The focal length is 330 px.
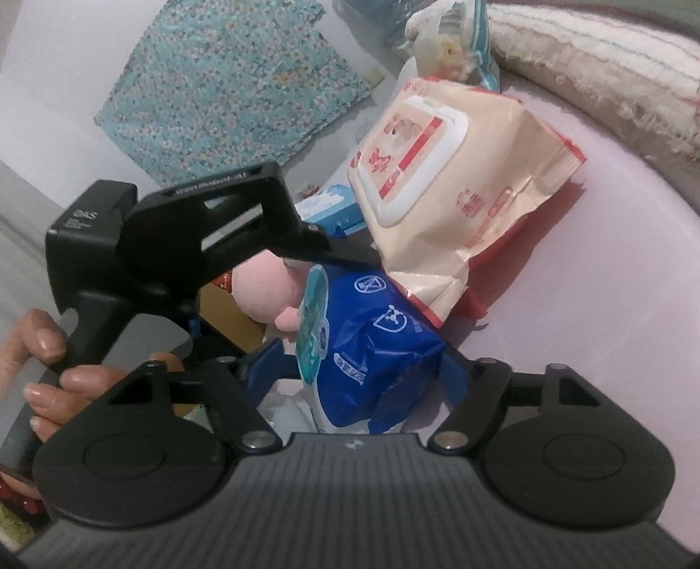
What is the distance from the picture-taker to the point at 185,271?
0.133 m

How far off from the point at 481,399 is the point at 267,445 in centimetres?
5.1

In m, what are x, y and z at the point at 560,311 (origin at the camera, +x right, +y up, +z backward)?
(0.084, -0.017, -0.112)

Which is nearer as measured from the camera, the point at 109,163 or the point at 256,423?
the point at 256,423

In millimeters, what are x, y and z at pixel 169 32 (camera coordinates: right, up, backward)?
(-953, 1233, -1139)

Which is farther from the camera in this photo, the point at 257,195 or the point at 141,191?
the point at 141,191

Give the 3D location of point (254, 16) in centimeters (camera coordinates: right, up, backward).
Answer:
(-47.9, 122.6, -116.0)

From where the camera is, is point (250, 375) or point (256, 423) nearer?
point (256, 423)

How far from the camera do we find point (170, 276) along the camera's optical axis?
0.131 meters

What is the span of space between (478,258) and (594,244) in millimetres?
52

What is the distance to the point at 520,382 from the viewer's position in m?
0.078

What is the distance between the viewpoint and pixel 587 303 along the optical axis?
0.345ft

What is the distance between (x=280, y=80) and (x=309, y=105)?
20.3cm

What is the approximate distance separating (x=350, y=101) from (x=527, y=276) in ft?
5.310

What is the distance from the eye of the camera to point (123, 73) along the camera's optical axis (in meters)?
1.230

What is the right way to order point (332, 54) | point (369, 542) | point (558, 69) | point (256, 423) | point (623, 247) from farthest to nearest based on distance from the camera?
point (332, 54) → point (558, 69) → point (623, 247) → point (256, 423) → point (369, 542)

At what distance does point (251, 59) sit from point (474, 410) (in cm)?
173.3

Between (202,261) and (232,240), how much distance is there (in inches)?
0.67

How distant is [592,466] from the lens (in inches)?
1.52

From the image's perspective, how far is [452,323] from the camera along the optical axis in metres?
0.158

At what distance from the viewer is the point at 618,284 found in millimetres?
95

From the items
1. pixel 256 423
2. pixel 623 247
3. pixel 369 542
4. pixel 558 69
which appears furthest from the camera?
pixel 558 69

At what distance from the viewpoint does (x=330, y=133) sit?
1.623 m
